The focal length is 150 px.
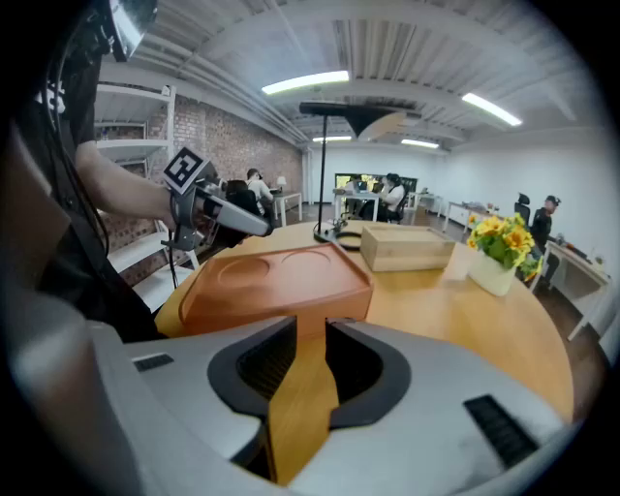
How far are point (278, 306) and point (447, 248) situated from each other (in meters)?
0.423

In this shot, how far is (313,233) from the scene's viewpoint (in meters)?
0.578

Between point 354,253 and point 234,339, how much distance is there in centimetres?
39.1

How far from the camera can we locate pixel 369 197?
247.3cm

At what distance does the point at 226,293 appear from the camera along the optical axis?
0.175 m

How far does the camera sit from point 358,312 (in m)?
0.188

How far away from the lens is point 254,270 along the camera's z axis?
0.221 meters

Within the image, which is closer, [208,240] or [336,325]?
[336,325]

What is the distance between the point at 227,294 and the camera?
0.563ft

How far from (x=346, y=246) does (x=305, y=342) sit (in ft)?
1.016

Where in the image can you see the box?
[282,276]

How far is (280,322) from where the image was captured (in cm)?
9.6

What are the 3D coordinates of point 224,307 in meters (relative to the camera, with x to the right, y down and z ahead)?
(-0.104, 0.073, 0.153)

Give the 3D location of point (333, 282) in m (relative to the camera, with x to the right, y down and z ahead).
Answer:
(0.030, 0.047, 0.191)

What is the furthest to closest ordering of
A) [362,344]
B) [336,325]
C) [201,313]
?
[201,313] → [336,325] → [362,344]

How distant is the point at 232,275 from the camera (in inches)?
8.23

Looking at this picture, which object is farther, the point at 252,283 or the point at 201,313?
the point at 252,283

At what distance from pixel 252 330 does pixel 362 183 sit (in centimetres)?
328.1
